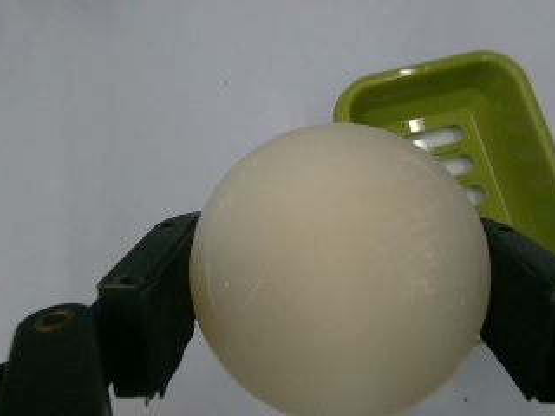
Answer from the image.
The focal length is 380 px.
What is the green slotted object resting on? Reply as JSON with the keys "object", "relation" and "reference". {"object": "green slotted dish", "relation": "on", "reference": "pale surface"}
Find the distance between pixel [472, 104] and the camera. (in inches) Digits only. 7.6
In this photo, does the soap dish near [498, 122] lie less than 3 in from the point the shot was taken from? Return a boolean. false
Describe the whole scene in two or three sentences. A smooth, cream-coloured round object is held between two black gripper fingers, filling much of the view. Behind it, a green slotted dish is partly hidden on a plain pale surface.
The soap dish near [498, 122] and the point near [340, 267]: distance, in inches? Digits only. 6.3
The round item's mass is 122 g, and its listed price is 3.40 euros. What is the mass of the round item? The round item's mass is 122 g.
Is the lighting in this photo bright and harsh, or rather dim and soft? The lighting is rather dim and soft.
